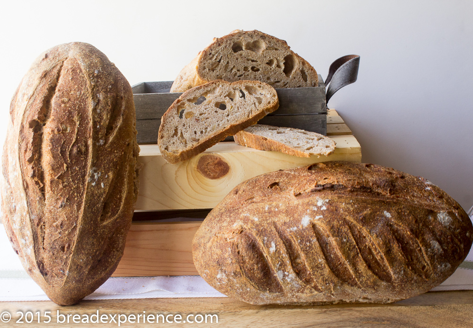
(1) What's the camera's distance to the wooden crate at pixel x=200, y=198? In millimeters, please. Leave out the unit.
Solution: 504
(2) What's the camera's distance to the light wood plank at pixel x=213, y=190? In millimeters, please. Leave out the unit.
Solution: 501
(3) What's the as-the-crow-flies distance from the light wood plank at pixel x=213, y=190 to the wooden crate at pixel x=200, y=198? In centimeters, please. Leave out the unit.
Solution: 1.6
